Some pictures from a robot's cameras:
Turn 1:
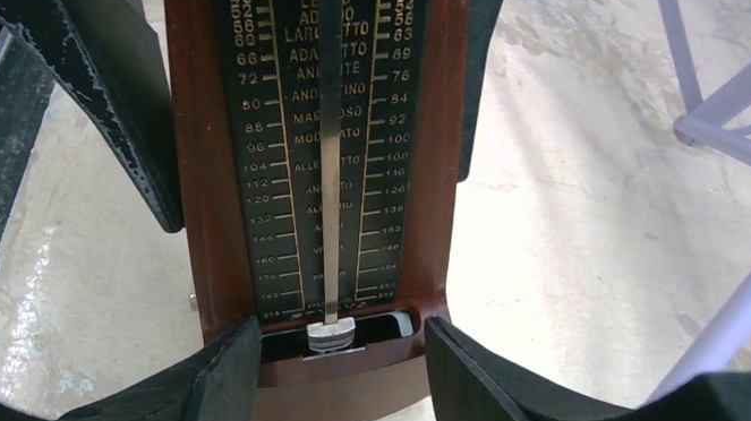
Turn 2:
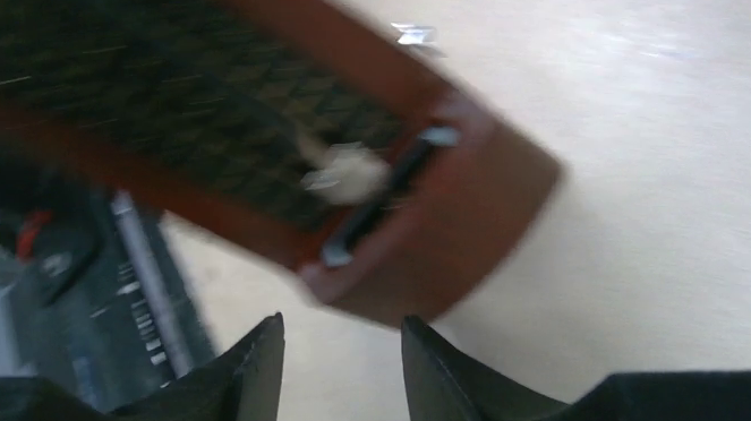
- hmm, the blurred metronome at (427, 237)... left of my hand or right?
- Right.
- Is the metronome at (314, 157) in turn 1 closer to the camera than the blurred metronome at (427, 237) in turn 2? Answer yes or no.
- Yes.
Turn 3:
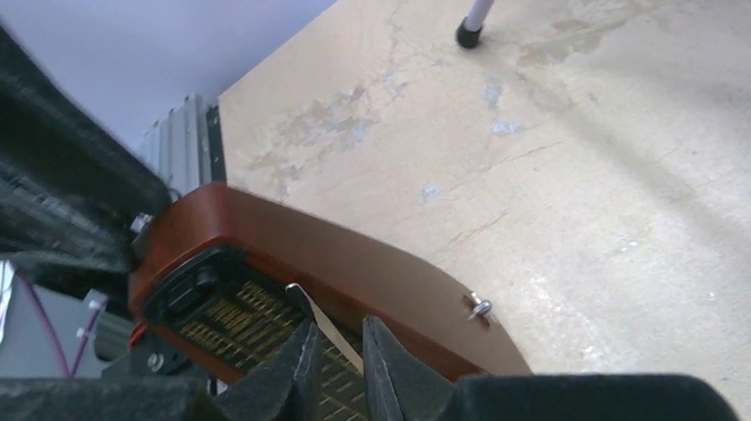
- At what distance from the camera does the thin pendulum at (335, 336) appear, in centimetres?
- 15.9 cm.
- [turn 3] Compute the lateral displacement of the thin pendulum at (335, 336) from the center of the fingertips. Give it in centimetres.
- Left 0.2 cm.
